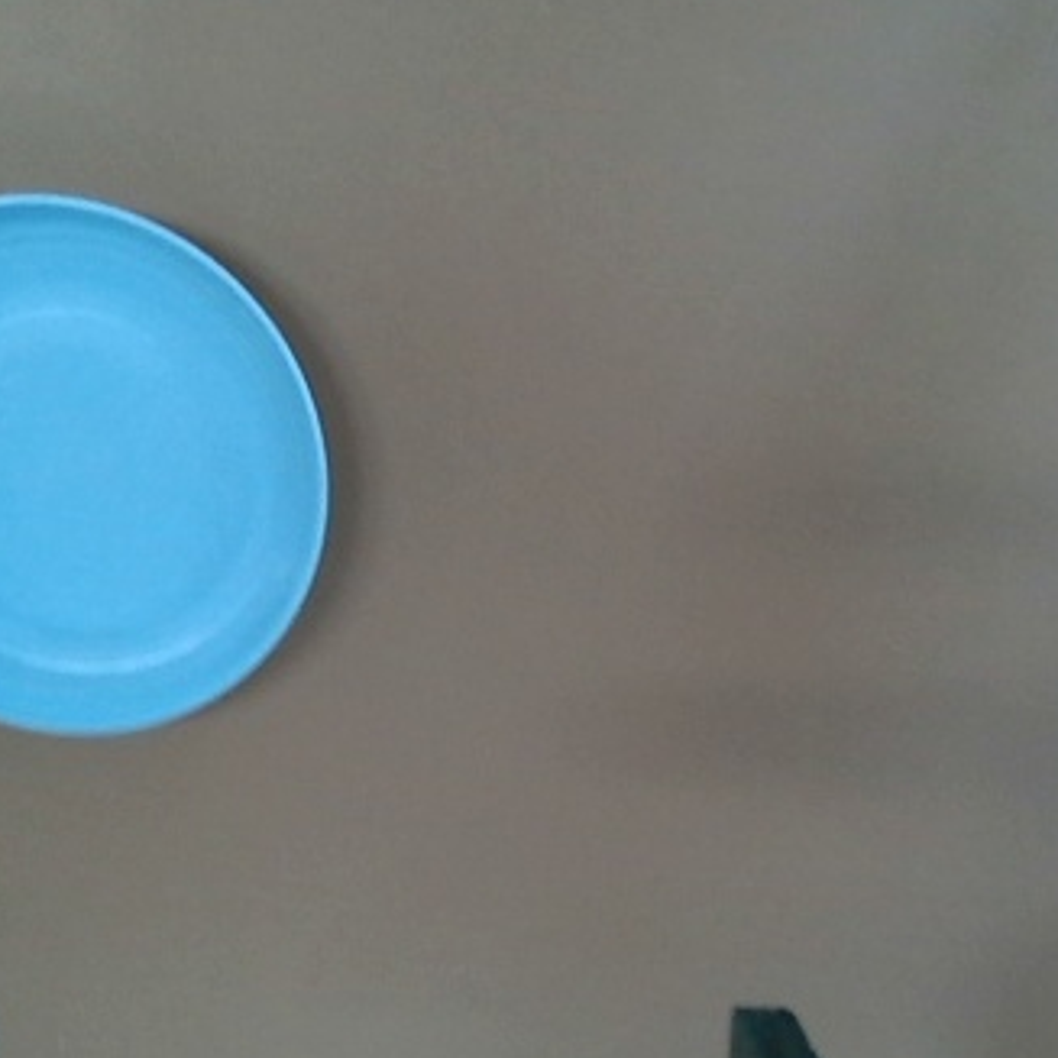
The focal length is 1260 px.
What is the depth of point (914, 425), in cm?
46.4
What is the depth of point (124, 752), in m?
0.51
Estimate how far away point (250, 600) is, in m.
0.48
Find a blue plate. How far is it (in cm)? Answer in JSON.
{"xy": [53, 438], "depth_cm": 47.1}
